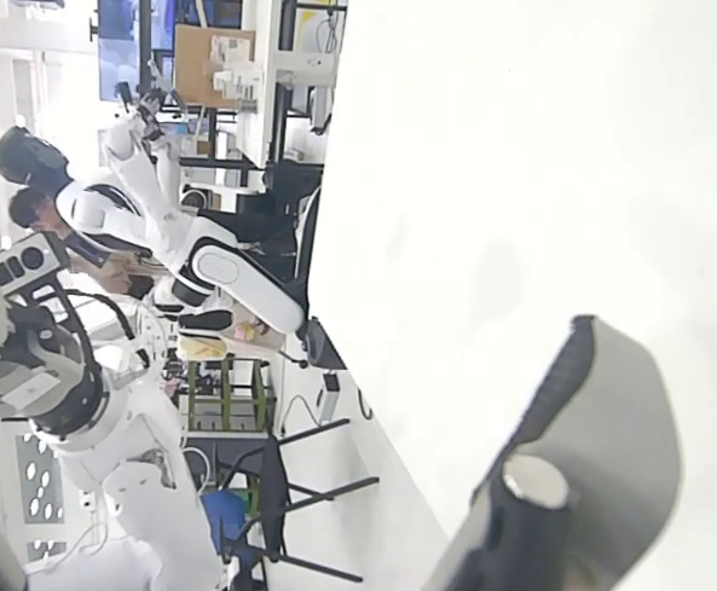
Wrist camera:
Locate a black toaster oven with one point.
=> This photo doesn't show any black toaster oven.
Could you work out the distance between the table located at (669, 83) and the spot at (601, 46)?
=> 4.5cm
